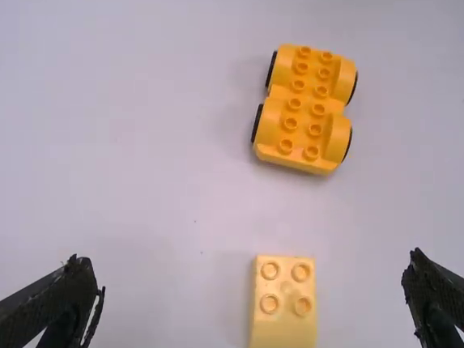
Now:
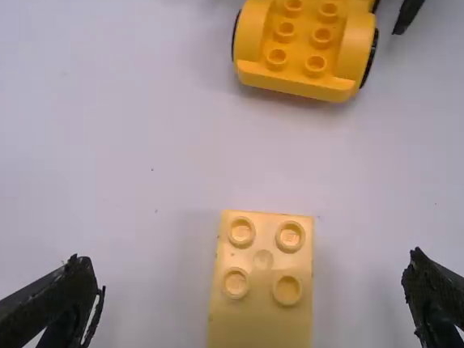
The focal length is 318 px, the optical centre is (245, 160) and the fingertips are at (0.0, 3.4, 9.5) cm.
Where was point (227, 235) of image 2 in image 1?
[262, 272]
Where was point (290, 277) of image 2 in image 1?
[304, 299]
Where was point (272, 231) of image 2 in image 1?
[290, 268]
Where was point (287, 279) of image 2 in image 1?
[302, 300]
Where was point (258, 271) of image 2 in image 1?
[284, 295]
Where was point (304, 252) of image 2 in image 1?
[311, 281]
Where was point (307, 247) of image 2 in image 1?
[312, 278]
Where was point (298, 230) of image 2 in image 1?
[306, 267]
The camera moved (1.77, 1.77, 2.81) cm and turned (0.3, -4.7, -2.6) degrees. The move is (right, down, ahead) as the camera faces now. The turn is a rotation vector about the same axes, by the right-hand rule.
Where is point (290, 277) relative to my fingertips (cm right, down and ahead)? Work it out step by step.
Match in image 1: (304, 299)
Lens distortion: small
Without the rotation = (304, 299) rotated by (-0.3, 4.7, 2.6) degrees = (325, 307)
Parallax in x = 325 - 290 = 35 px
Pixels from centre = 325 - 245 = 80 px
Depth = (focal length * move right - pixels from centre * move ahead) / parallax = (318 * 1.77 - 80 * 2.81) / 35 = (562.86 - 224.8) / 35 = 338.06 / 35 = 9.7 cm
Right of the camera = (x - centre x) * depth / focal length = (290 - 245) * 9.7 / 318 = 1.4 cm
Down from the camera = (y - centre y) * depth / focal length = (277 - 160) * 9.7 / 318 = 3.6 cm
Offset = (right, down, depth) - fingertips = (1.4, 3.6, 9.7) - (0.0, 3.4, 9.5) = (1.4, 0.2, 0.2) cm
Is that point where the fingertips would close? yes
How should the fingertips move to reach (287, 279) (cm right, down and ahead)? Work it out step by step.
Match in image 1: (302, 300)
Lens distortion: small
Without the rotation = (302, 300) rotated by (-0.3, 4.7, 2.6) degrees = (323, 308)
Parallax in x = 323 - 287 = 36 px
Pixels from centre = 323 - 245 = 78 px
Depth = (focal length * move right - pixels from centre * move ahead) / parallax = (318 * 1.77 - 78 * 2.81) / 36 = (562.86 - 219.18) / 36 = 343.68 / 36 = 9.5 cm
Right of the camera = (x - centre x) * depth / focal length = (287 - 245) * 9.5 / 318 = 1.3 cm
Down from the camera = (y - centre y) * depth / focal length = (279 - 160) * 9.5 / 318 = 3.6 cm
Offset = (right, down, depth) - fingertips = (1.3, 3.6, 9.5) - (0.0, 3.4, 9.5) = (1.3, 0.2, 0.0) cm
Is that point where the fingertips would close? yes
